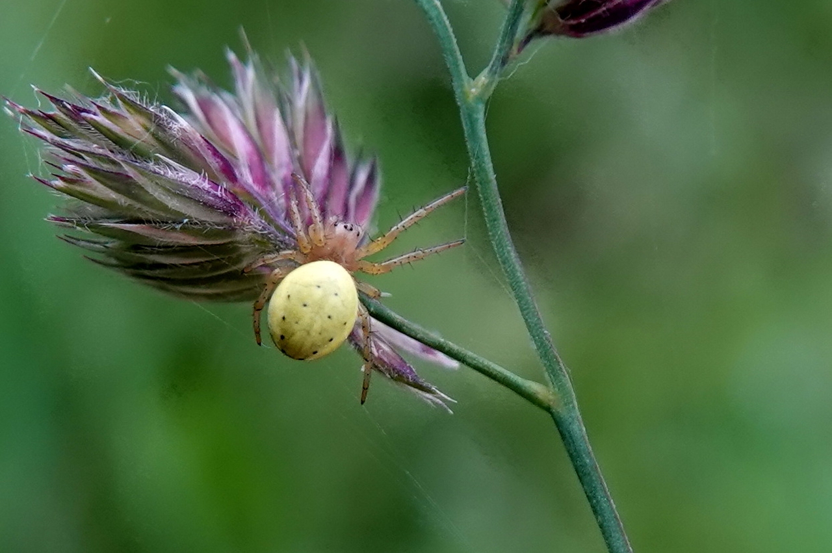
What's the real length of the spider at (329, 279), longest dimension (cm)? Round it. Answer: Around 1 centimetre.
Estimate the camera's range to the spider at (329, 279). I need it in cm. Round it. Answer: Around 5 centimetres.
